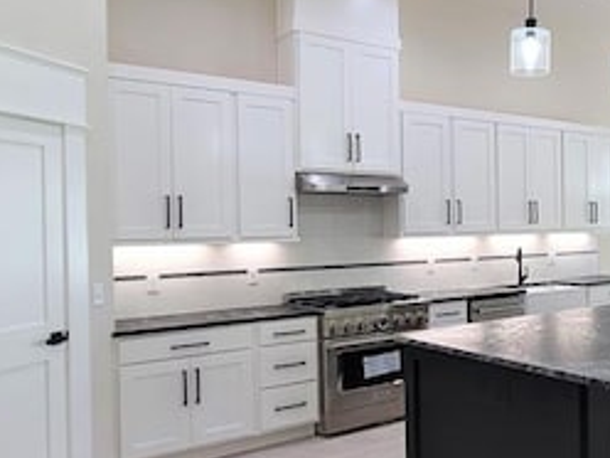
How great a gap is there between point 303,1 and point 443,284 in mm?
2590

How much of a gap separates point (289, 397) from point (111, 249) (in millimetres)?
1416

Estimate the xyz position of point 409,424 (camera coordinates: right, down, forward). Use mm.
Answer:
(553, 1017, 3574)

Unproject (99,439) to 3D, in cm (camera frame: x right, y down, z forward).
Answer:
(-105, 114, 417)

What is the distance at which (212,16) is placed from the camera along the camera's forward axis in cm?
513

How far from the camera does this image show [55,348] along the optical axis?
12.8 ft

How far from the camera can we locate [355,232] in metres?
5.55

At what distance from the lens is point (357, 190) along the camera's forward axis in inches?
202

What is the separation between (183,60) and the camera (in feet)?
16.5

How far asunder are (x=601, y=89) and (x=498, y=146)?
6.68 feet

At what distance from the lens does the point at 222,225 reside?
478cm

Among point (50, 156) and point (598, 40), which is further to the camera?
point (598, 40)

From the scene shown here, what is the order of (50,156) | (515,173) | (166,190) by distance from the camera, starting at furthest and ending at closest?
(515,173)
(166,190)
(50,156)

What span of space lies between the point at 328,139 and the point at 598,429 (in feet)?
10.1

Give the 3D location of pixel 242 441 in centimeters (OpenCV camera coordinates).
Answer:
(-35, 136, 465)

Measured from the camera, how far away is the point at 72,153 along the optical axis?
4.01 meters

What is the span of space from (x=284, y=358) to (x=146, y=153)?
152cm

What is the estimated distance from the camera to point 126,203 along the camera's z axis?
4.51 metres

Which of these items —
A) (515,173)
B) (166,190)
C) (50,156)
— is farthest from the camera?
(515,173)

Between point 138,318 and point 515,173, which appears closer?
point 138,318

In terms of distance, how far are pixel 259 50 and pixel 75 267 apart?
2.13 metres

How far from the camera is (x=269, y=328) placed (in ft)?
15.3

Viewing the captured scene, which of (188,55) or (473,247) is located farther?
(473,247)
